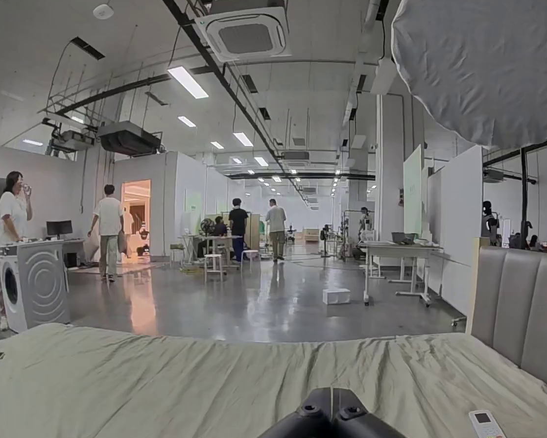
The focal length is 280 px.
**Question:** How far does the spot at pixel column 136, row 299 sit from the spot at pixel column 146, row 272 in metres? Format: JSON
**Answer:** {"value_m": 2.23}

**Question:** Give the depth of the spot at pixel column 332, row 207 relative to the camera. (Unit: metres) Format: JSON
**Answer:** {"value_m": 7.30}

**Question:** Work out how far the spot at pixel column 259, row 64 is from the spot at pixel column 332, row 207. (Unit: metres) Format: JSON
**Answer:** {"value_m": 4.14}

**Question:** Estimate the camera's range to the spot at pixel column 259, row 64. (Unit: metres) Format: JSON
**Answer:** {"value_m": 6.31}

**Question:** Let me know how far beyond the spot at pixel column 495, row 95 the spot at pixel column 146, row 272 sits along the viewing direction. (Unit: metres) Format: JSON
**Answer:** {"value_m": 4.96}

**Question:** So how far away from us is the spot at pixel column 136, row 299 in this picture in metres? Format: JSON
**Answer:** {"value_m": 3.65}

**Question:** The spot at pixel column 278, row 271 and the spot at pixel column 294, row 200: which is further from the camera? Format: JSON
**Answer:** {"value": "spot at pixel column 294, row 200"}

